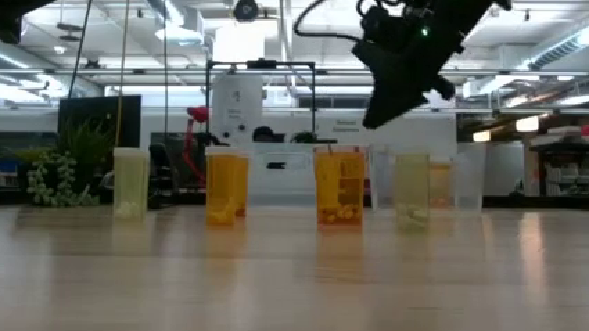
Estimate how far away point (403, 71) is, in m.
0.482
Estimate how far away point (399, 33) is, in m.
0.528
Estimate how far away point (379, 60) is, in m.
0.470
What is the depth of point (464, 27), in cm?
50.0
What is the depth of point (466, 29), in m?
0.504
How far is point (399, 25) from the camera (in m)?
0.537
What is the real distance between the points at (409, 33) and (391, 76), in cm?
8.5
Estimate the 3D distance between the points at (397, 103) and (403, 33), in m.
0.081
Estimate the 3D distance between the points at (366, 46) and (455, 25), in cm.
10.5
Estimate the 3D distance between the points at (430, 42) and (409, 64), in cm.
3.3
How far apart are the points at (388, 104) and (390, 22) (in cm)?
9.7
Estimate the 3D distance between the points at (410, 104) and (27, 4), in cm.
42.5
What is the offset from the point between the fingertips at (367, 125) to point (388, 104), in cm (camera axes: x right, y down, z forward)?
1.7, -2.4, -4.4
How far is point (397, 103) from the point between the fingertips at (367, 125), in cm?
6.0
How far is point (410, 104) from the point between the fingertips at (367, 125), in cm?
6.0
